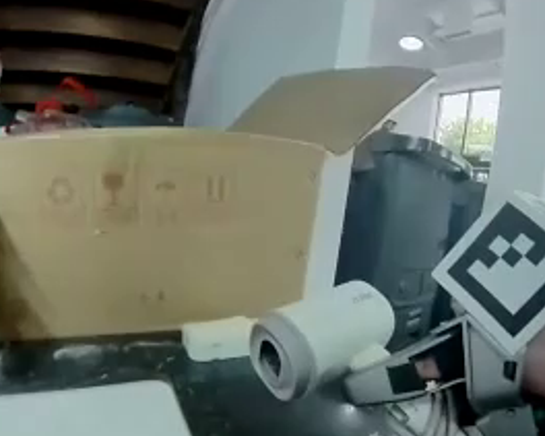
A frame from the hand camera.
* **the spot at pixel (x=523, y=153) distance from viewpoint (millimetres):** 1067
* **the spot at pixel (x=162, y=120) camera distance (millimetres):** 1472
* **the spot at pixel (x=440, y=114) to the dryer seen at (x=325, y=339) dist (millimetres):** 6143
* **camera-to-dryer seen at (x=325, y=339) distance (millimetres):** 208
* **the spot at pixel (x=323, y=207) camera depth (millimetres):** 774
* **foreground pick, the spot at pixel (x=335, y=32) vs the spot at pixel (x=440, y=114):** spot at pixel (x=335, y=32)
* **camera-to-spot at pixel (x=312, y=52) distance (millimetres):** 881
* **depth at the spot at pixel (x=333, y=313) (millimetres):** 230
